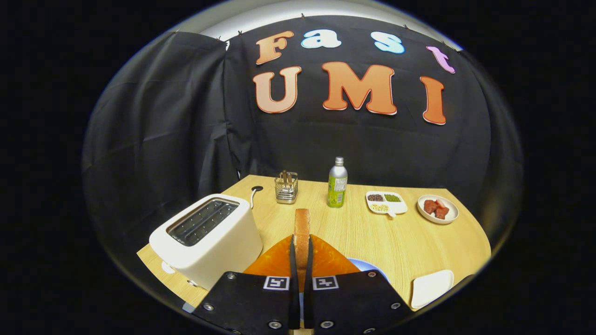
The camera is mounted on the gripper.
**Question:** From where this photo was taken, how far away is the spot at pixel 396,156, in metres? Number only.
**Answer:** 0.669

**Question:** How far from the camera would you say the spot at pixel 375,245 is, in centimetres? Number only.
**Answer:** 33.6

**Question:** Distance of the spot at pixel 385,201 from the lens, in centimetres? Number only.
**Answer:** 52.5

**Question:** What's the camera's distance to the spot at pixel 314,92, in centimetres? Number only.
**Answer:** 68.1

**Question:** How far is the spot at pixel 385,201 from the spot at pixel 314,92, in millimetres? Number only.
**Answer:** 675

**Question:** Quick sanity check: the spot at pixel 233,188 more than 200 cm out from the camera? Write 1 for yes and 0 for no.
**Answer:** 0

